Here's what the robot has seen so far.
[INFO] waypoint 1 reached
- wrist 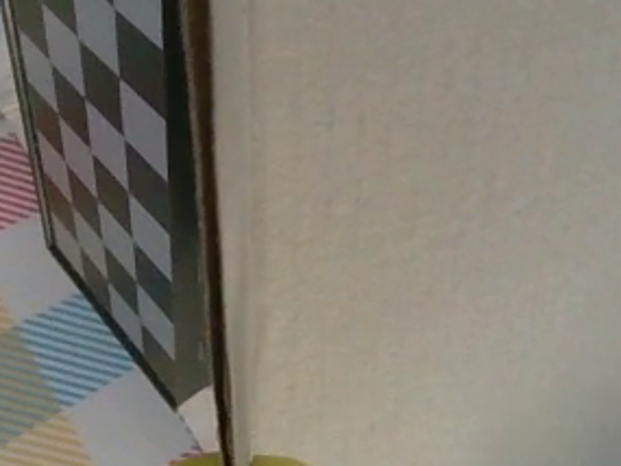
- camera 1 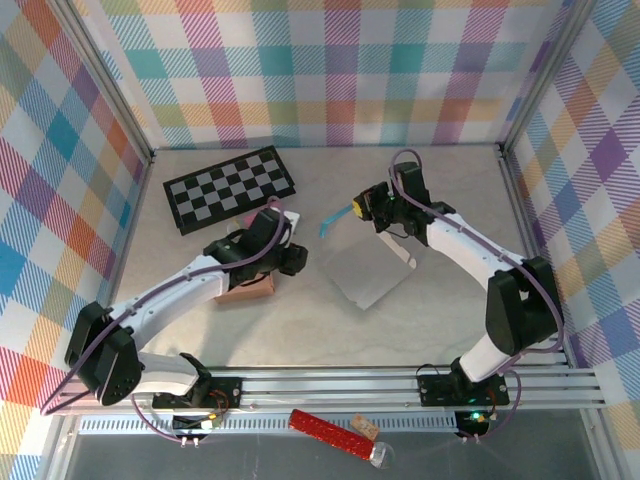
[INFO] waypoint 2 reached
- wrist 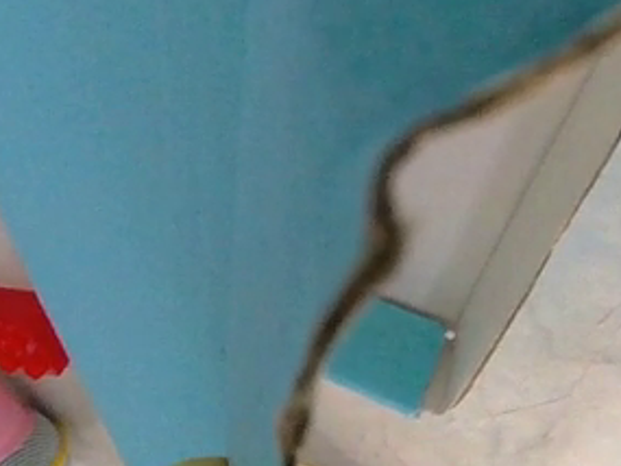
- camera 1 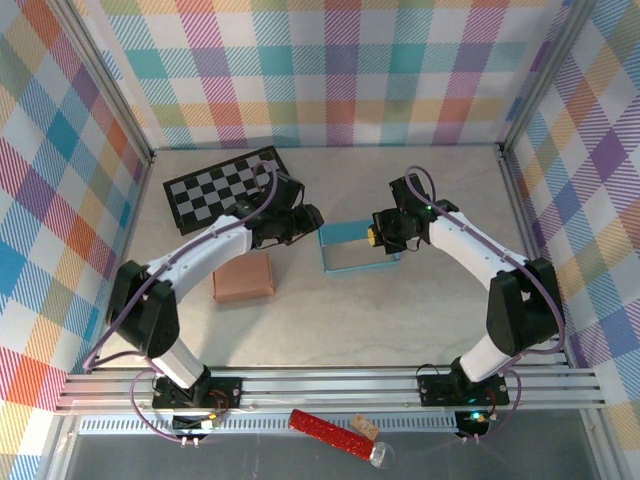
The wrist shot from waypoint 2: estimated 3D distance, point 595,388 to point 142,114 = 14 cm
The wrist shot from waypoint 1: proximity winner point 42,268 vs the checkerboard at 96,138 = the checkerboard at 96,138
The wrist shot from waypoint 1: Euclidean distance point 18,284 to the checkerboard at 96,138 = 35 cm
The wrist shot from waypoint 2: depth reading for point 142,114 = 22 cm
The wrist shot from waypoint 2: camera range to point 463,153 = 19 cm
